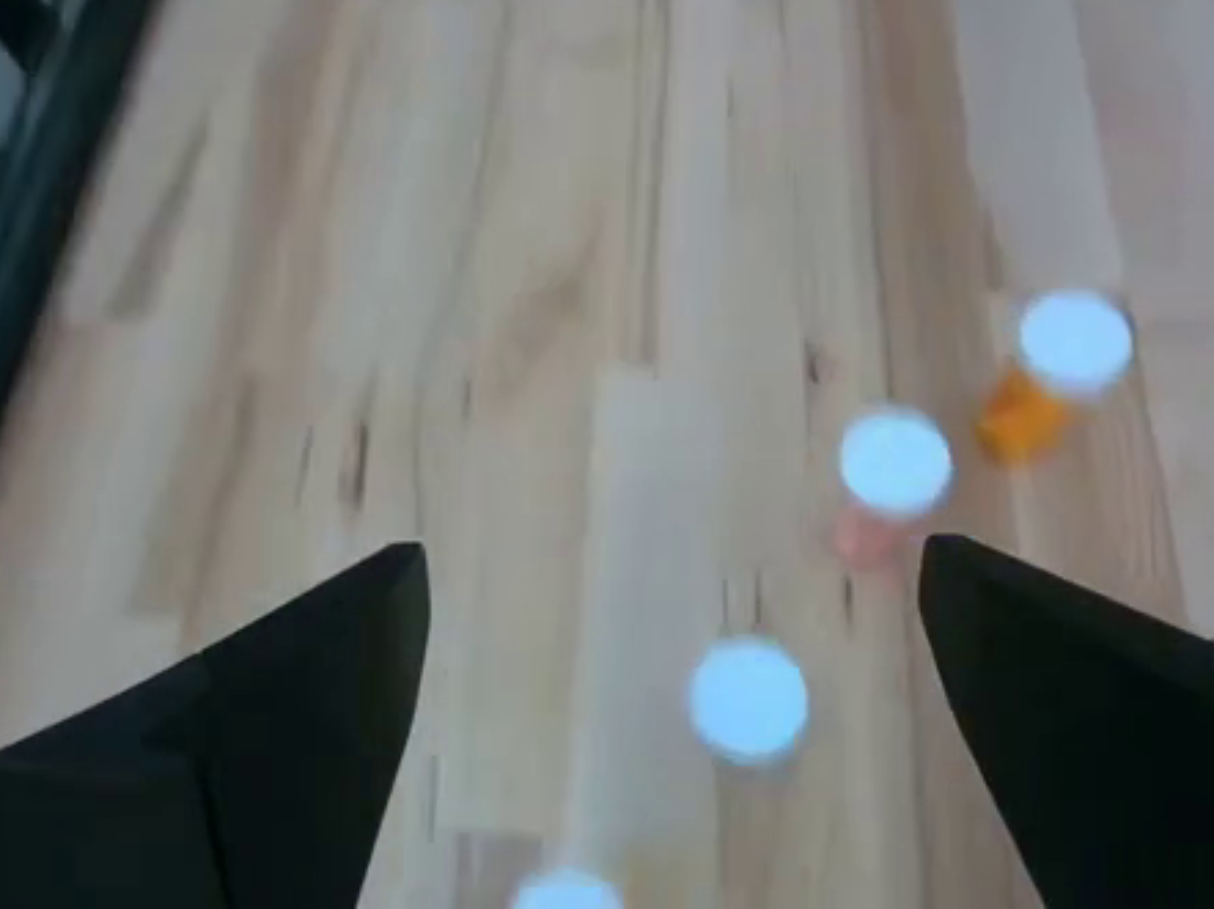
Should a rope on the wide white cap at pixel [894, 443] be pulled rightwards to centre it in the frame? no
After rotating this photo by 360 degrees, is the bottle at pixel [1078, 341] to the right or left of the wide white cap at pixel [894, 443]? right
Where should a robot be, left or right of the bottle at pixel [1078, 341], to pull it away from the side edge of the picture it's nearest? left
